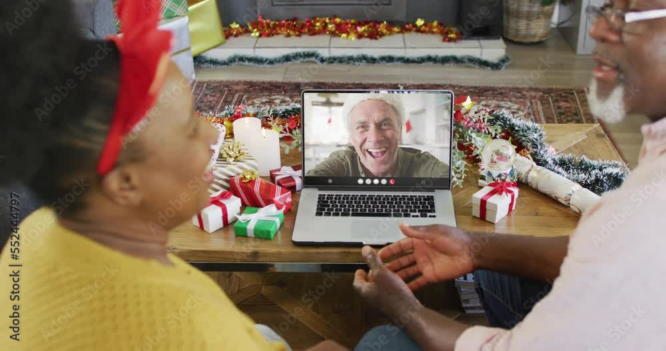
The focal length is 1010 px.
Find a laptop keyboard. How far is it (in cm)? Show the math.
Position in the image: (375, 206)
Endpoints: (317, 204), (434, 206)
Span in the image = sqrt((434 - 317)^2 + (206 - 204)^2) = 117 px
Physical span ≈ 26.1 cm
Depth = focal length * physical span / span in the image = 1010 * 26.1 / 117 = 225.3 cm
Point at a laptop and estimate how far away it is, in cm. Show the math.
Position in the image: (373, 164)
Endpoints: (297, 243), (446, 91)
Span in the image = sqrt((446 - 297)^2 + (243 - 91)^2) = 213 px
Physical span ≈ 48.1 cm
Depth = focal length * physical span / span in the image = 1010 * 48.1 / 213 = 228.1 cm
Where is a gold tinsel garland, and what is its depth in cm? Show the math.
Position in the image: (338, 28)
Endpoints: (224, 28), (460, 34)
Span in the image = sqrt((460 - 224)^2 + (34 - 28)^2) = 236 px
Physical span ≈ 108.0 cm
Depth = focal length * physical span / span in the image = 1010 * 108.0 / 236 = 462.2 cm
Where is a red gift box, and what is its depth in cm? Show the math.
Position in the image: (260, 193)
Endpoints: (229, 185), (290, 200)
Span in the image = sqrt((290 - 229)^2 + (200 - 185)^2) = 63 px
Physical span ≈ 14.2 cm
Depth = focal length * physical span / span in the image = 1010 * 14.2 / 63 = 227.7 cm
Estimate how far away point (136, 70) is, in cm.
144.3
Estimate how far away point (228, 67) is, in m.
4.399
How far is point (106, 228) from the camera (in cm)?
153.0
